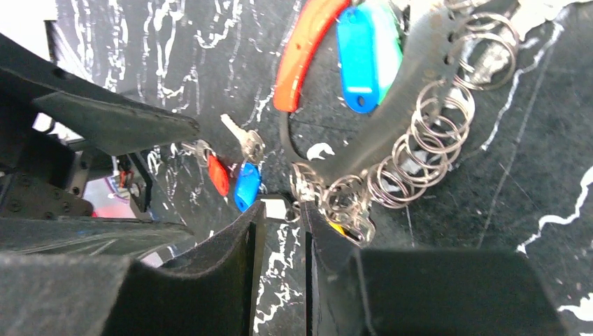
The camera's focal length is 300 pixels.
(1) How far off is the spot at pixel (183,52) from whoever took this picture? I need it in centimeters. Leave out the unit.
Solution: 26.4
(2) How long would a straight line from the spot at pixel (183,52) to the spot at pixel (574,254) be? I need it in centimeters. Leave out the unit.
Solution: 28.7
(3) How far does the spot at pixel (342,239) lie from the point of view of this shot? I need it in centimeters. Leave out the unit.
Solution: 9.3
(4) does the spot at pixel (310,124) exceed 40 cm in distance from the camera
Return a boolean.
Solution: false
